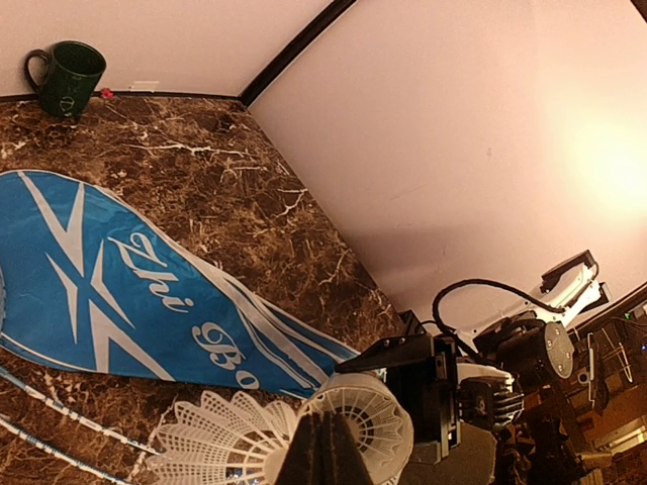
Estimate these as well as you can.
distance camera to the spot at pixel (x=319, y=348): 527 mm
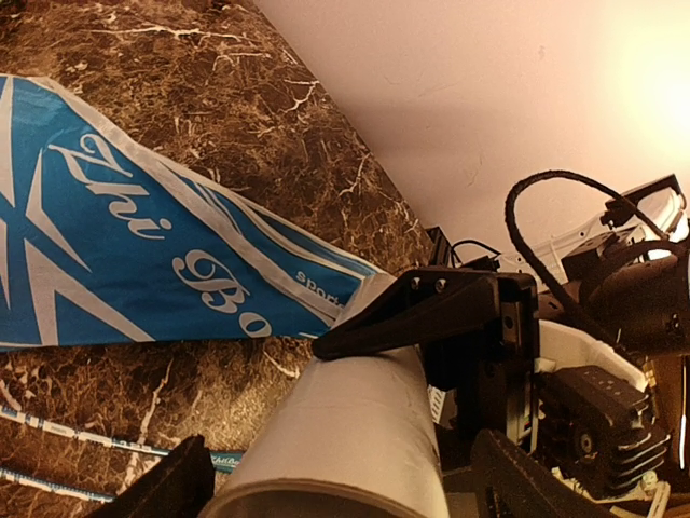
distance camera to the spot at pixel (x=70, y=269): 217 mm
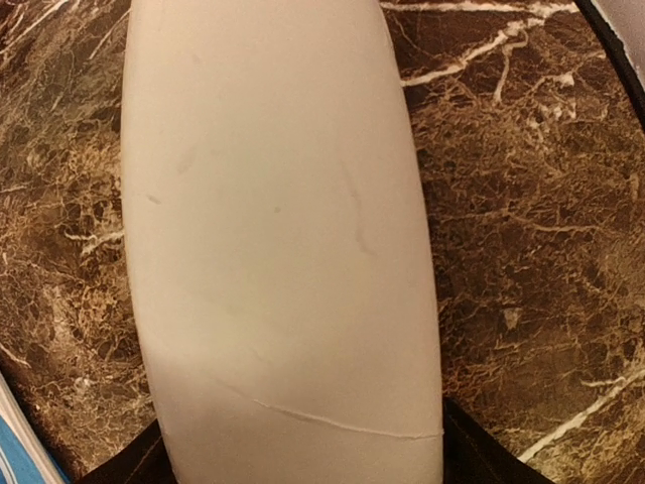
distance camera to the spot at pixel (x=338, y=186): 76 mm
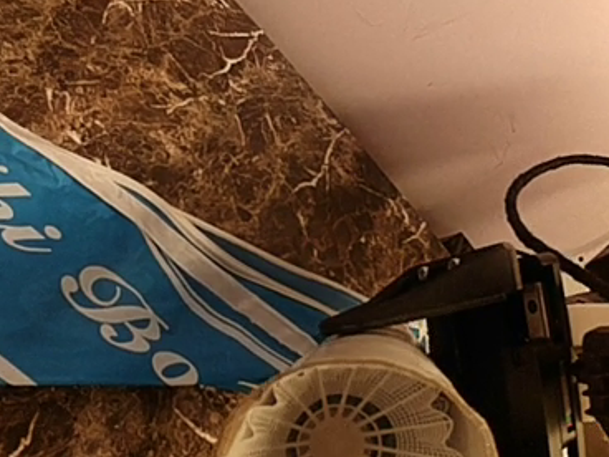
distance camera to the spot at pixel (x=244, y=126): 589 mm
